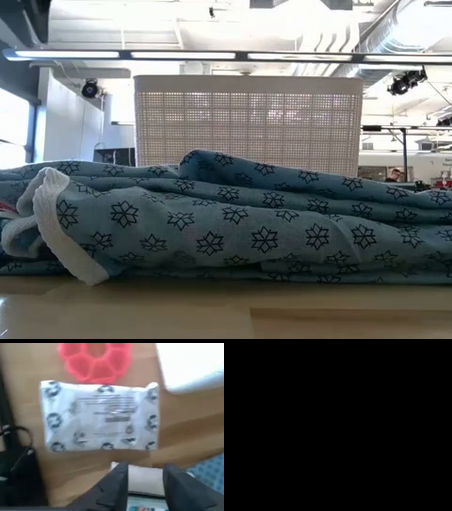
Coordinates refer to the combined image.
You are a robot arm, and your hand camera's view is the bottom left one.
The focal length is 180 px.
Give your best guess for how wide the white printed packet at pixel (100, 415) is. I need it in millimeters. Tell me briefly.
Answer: 103 mm wide.
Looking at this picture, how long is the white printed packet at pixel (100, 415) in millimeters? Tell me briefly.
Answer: Looks like 184 mm.
